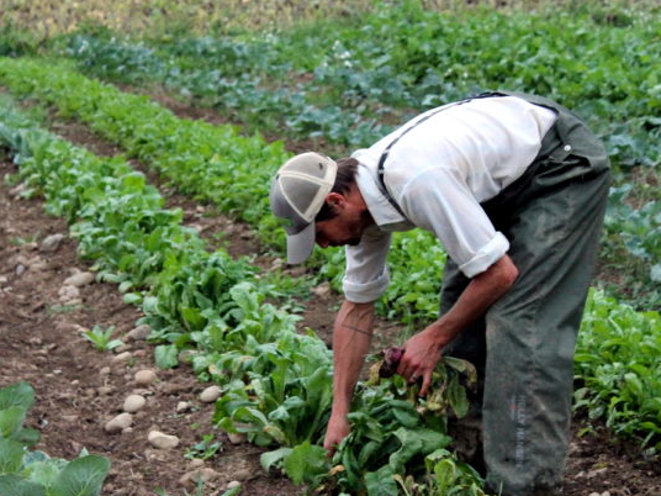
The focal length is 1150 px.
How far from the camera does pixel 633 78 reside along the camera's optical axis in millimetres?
8790

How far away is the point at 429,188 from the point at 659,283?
2690 millimetres

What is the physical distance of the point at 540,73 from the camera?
367 inches

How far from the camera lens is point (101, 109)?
10.7m

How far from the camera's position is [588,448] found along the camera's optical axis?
14.9 feet

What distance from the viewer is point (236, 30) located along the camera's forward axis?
16541 millimetres

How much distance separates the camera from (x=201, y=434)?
4680mm

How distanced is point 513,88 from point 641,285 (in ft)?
12.9

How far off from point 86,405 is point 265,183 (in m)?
2.65

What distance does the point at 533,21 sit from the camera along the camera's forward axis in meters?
12.5

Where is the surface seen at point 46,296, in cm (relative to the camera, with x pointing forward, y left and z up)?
(654, 163, -28)

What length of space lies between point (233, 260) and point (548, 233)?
2892 mm

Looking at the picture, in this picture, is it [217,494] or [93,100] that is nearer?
[217,494]

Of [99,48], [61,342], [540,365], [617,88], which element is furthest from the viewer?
[99,48]

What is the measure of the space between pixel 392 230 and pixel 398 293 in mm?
2055

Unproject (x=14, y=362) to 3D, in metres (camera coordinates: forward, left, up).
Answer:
(5.41, 1.50, -0.54)

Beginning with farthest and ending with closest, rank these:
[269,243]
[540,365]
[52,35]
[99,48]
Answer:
[52,35], [99,48], [269,243], [540,365]

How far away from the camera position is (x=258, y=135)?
8.76 m

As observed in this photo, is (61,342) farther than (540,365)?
Yes

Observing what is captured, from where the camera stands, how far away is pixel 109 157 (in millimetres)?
9697

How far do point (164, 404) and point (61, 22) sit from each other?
14.3 meters

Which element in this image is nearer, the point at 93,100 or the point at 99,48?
the point at 93,100

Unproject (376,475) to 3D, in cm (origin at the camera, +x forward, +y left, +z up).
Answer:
(385, -15, -76)
